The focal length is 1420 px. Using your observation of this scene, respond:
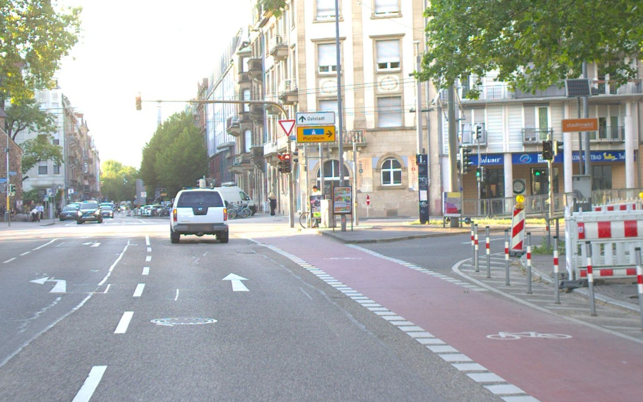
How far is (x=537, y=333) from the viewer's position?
1535 centimetres

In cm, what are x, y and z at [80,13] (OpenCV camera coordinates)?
(-1018, -786, 6008)

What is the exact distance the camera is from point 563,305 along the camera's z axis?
19.1 m

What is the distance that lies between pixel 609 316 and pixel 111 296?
718 cm

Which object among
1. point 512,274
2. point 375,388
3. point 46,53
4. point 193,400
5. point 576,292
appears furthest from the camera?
point 46,53

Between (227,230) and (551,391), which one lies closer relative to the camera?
(551,391)

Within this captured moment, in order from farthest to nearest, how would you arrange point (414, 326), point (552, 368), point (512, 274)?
point (512, 274) > point (414, 326) > point (552, 368)

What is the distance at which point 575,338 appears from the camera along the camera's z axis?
14759 millimetres

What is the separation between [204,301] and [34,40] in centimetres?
4002

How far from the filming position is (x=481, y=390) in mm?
10891

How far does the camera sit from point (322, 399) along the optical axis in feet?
34.0

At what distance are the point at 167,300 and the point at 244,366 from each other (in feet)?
24.5

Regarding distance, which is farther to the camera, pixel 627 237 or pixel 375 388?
pixel 627 237

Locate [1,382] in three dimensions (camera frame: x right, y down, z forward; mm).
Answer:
(-2528, 1425, 11212)

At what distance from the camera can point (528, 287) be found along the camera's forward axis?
74.4ft

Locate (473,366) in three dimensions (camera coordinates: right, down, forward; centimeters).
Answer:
(133, 144, 1245)

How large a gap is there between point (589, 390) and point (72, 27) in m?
50.2

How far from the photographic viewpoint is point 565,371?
39.3ft

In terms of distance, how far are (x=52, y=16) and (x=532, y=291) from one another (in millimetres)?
39821

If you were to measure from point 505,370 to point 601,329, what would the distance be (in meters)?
3.91

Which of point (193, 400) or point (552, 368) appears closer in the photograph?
point (193, 400)

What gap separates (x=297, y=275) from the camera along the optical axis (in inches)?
1023

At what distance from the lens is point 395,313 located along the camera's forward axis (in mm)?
17752
